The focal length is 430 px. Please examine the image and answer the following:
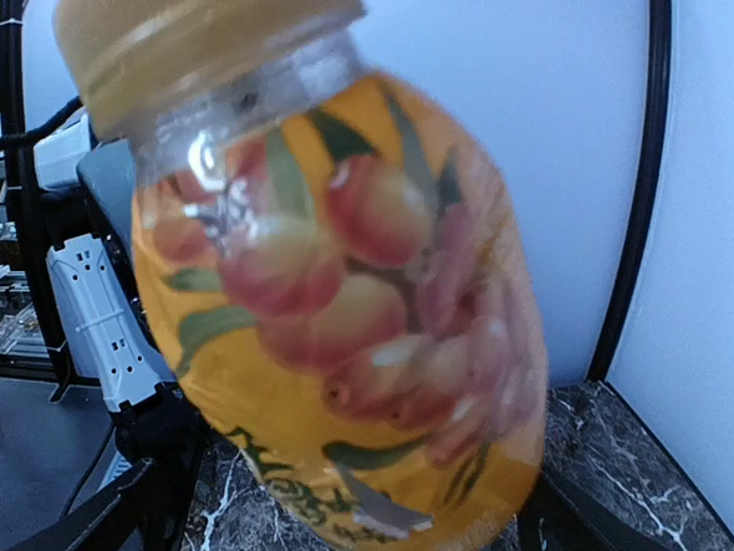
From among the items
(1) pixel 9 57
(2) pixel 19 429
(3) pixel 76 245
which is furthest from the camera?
(2) pixel 19 429

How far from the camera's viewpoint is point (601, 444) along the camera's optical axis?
0.565 metres

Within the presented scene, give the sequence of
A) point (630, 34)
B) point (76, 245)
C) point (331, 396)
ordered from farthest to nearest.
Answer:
1. point (630, 34)
2. point (76, 245)
3. point (331, 396)

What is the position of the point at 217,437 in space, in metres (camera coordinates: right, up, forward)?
(-0.216, -0.236, 0.564)

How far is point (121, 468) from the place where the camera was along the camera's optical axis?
1.560 feet

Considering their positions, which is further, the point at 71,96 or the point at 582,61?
the point at 582,61

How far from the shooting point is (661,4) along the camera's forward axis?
1.607 feet

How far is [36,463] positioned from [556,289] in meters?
0.875

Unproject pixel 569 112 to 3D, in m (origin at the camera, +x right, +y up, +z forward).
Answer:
(0.313, 0.248, 0.574)

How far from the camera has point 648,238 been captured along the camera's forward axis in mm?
642

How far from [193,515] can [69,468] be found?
209mm

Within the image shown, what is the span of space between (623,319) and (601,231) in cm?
18.2

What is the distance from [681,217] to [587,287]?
0.701 feet

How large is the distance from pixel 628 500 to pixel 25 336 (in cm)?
114.6

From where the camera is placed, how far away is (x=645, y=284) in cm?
65.3

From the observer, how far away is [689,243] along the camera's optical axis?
0.544 meters

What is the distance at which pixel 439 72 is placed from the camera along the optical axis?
0.530 metres

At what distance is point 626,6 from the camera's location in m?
0.512

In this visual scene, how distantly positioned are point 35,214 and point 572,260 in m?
0.865

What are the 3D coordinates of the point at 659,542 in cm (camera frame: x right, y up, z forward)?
(38.2, -34.0, 38.5)

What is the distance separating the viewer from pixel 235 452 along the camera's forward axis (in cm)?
54.2

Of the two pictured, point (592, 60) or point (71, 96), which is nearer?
point (71, 96)

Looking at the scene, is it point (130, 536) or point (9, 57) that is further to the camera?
point (9, 57)
